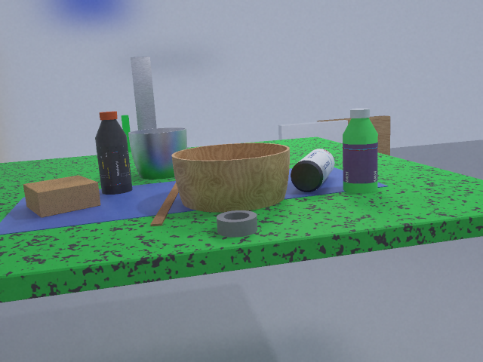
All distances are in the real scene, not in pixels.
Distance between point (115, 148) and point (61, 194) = 0.138 meters
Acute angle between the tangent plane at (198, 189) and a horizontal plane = 82°
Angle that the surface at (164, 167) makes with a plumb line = 13°
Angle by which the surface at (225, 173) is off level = 87°
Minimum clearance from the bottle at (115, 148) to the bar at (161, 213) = 0.076 meters
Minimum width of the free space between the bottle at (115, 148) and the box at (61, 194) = 0.034 meters
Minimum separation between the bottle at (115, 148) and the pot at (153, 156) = 0.066 meters
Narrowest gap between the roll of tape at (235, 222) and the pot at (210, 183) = 0.052 meters
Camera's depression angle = 12°
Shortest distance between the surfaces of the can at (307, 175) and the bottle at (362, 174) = 0.027 meters
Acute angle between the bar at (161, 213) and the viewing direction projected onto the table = 0°
